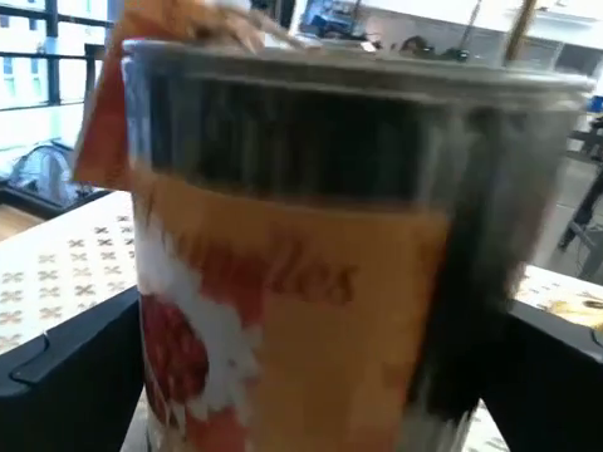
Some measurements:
* **measured depth of the surface at (339, 101) (inches):** 1.8
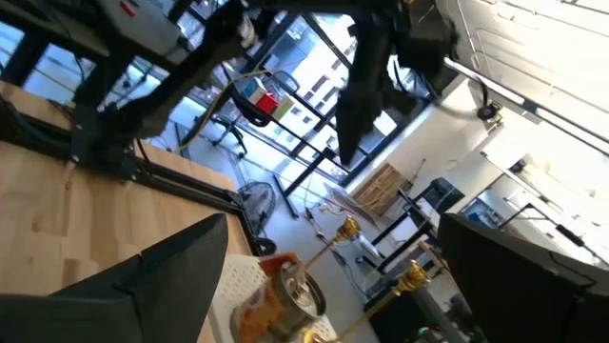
* **measured depth of the surface at (230, 138) (inches):** 145.7
